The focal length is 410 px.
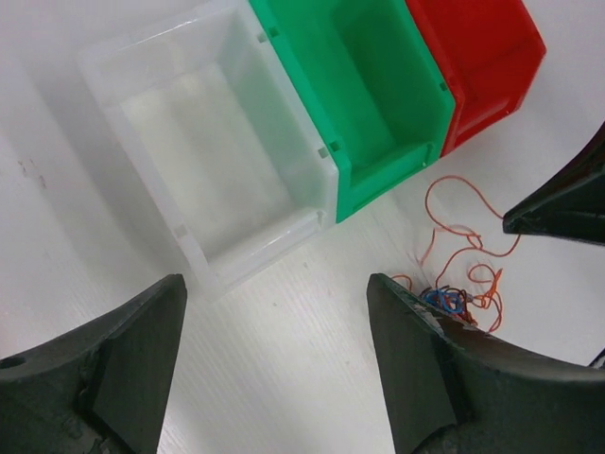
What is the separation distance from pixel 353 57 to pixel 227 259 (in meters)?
0.229

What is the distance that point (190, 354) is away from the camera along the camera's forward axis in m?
0.318

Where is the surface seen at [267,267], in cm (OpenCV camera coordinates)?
(-2.8, 3.1, 31.5)

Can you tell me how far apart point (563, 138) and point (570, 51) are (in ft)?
0.358

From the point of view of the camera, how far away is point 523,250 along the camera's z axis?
0.452 meters

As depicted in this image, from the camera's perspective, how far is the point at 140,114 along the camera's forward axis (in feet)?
1.036

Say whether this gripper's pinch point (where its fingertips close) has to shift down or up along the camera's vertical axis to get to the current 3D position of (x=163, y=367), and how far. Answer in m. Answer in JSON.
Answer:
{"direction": "down", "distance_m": 0.022}

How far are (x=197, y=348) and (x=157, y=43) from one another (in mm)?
224

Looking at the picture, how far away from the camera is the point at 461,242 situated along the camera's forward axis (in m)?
0.423

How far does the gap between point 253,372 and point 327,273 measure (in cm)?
10.5

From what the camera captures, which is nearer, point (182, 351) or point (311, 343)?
point (182, 351)

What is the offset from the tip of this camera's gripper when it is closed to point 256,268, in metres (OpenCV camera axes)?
(-0.025, 0.012, 0.160)

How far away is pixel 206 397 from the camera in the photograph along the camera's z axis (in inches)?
12.60

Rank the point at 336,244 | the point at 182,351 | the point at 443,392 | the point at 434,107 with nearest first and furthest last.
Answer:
the point at 443,392 → the point at 182,351 → the point at 434,107 → the point at 336,244

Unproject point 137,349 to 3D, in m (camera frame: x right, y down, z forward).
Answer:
(-0.040, 0.030, 0.096)

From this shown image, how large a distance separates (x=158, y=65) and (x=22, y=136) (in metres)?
0.112

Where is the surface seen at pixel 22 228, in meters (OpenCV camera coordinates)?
(-0.201, 0.001, 0.281)

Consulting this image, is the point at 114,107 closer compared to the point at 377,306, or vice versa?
the point at 377,306

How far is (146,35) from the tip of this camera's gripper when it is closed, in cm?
19.2

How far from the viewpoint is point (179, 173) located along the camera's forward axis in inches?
12.75

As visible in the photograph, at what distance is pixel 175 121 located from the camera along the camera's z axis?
0.326m

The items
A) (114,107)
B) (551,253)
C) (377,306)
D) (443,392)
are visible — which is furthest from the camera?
(551,253)

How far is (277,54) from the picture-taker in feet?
0.916

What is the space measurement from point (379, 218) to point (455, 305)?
0.377 feet

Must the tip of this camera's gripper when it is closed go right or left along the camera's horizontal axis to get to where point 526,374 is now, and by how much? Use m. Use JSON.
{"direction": "right", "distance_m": 0.042}

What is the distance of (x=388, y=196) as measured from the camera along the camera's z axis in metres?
0.395

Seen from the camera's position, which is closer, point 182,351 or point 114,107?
point 114,107
